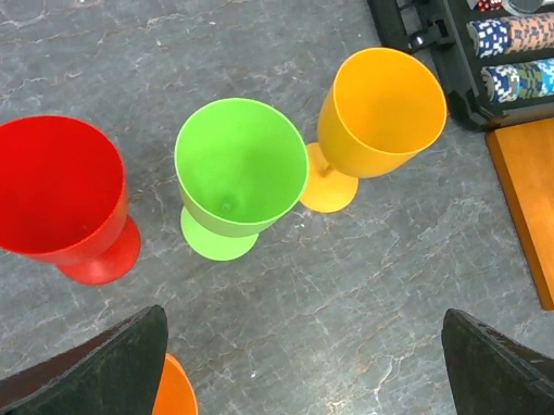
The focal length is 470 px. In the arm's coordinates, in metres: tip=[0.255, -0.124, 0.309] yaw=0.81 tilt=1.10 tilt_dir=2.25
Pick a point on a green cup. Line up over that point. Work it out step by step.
Green cup: pixel (239, 149)
Where the gripper would land: (229, 344)
Offset right in the image: about -0.006 m, after correcting for the viewing angle (in raw pixels, the point is right of the landing spot)
Offset up in the image: about 0.139 m
Image right, in the arm's axes = (cos(yaw), sin(yaw)) = (cos(0.81), sin(0.81)) = (0.689, 0.724)
Image up, in the arm's axes = (-sin(yaw), cos(yaw)) = (-0.724, 0.689)
Move = offset right * image right + offset up * image up = -0.006 * (0.689, 0.724) + 0.139 * (-0.724, 0.689) = (-0.105, 0.091) m
Target = tip + move = (0.255, -0.124) + (-0.105, 0.091) = (0.150, -0.033) m
Distance to move = sqrt((-0.105)^2 + 0.091^2) = 0.139 m
Lined up before moving (within 0.02 m)? 0.139 >= 0.02, so no
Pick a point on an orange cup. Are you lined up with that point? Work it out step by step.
Orange cup: pixel (383, 109)
Where the gripper would land: (229, 344)
Offset right in the image: about 0.111 m
Offset up in the image: about 0.187 m
Image right, in the arm's axes = (cos(yaw), sin(yaw)) = (cos(0.81), sin(0.81)) = (0.689, 0.724)
Image up, in the arm's axes = (-sin(yaw), cos(yaw)) = (-0.724, 0.689)
Move = offset right * image right + offset up * image up = 0.111 * (0.689, 0.724) + 0.187 * (-0.724, 0.689) = (-0.059, 0.209) m
Target = tip + move = (0.255, -0.124) + (-0.059, 0.209) = (0.196, 0.085) m
Distance to move = sqrt((-0.059)^2 + 0.209^2) = 0.217 m
Lined up (within 0.02 m)? 0.217 >= 0.02, so no
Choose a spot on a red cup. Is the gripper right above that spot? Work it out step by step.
Red cup: pixel (41, 176)
Where the gripper would land: (229, 344)
Offset right in the image: about -0.134 m
Offset up in the image: about 0.106 m
Image right, in the arm's axes = (cos(yaw), sin(yaw)) = (cos(0.81), sin(0.81)) = (0.689, 0.724)
Image up, in the arm's axes = (-sin(yaw), cos(yaw)) = (-0.724, 0.689)
Move = offset right * image right + offset up * image up = -0.134 * (0.689, 0.724) + 0.106 * (-0.724, 0.689) = (-0.169, -0.024) m
Target = tip + move = (0.255, -0.124) + (-0.169, -0.024) = (0.086, -0.148) m
Distance to move = sqrt((-0.169)^2 + (-0.024)^2) = 0.171 m
Lined up (within 0.02 m)? 0.171 >= 0.02, so no
